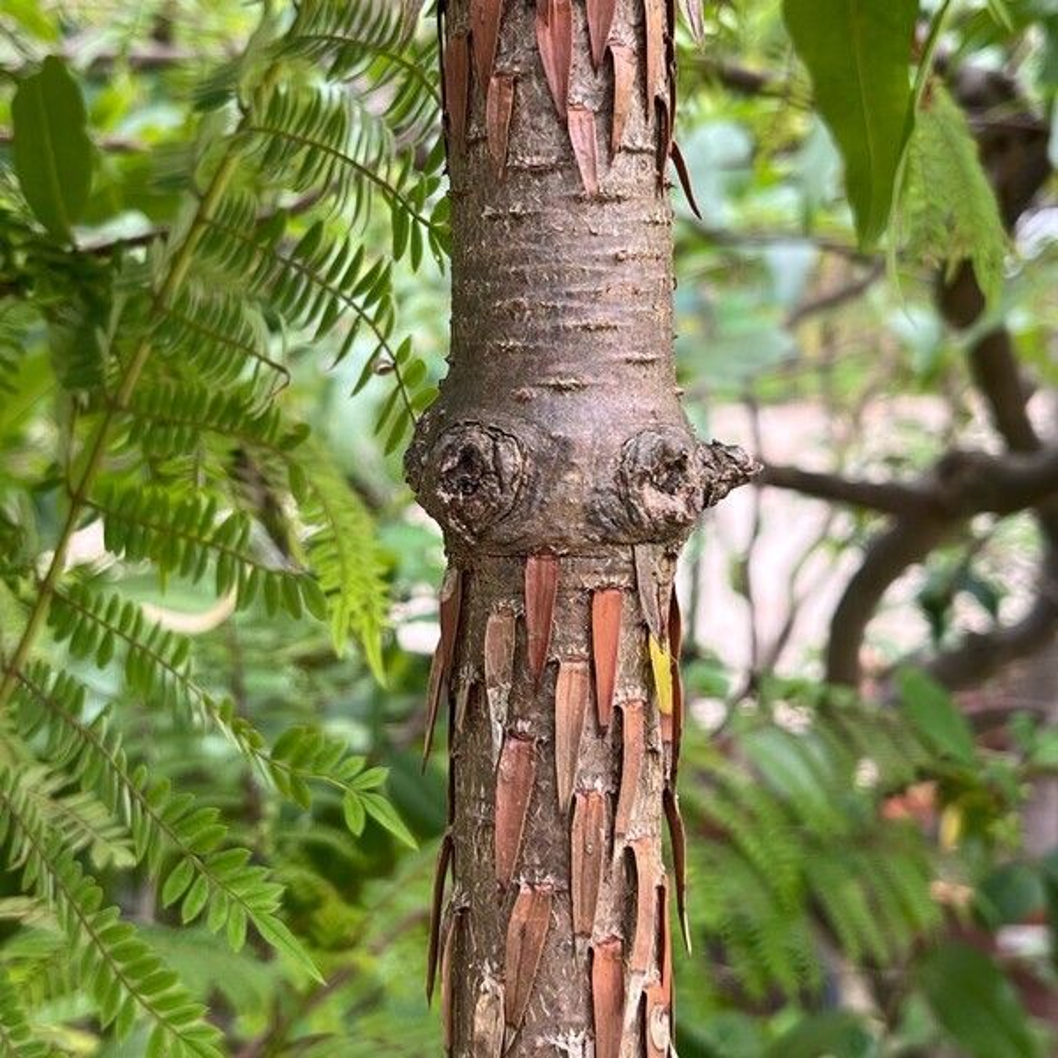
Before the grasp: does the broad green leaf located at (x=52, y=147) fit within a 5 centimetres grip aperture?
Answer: Yes
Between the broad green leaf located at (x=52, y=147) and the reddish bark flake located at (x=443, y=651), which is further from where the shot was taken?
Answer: The broad green leaf
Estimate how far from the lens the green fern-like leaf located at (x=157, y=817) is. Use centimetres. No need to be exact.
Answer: 60 centimetres
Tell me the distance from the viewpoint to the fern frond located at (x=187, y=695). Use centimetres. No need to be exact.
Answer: 64 centimetres
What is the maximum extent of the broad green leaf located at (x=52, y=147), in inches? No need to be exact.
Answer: 2 inches
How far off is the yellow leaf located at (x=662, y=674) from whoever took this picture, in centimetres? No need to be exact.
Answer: 56 centimetres
